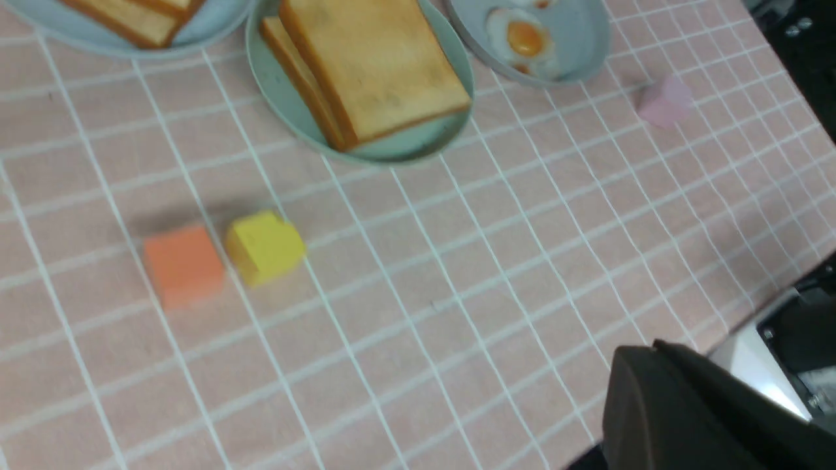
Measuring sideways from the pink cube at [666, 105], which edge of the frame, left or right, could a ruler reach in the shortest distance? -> right
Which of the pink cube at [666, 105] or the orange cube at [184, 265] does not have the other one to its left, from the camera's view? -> the orange cube
